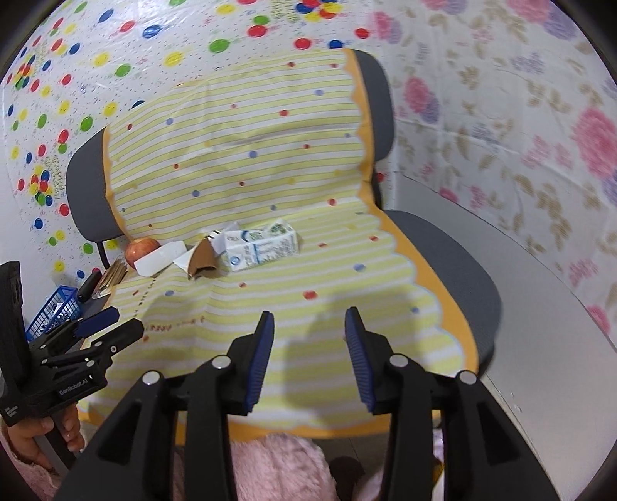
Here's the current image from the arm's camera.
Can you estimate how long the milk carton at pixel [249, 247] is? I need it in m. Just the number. 0.11
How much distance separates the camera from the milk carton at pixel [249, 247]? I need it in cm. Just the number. 33
